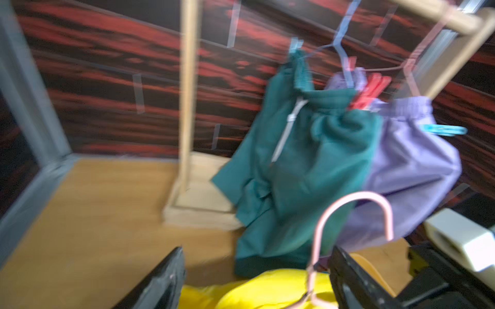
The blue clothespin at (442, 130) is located 393mm from the end effector's fingertips.
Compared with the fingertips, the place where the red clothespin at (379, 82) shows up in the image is higher.
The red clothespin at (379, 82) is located 263mm from the end effector's fingertips.
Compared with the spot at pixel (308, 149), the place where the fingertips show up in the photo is lower.
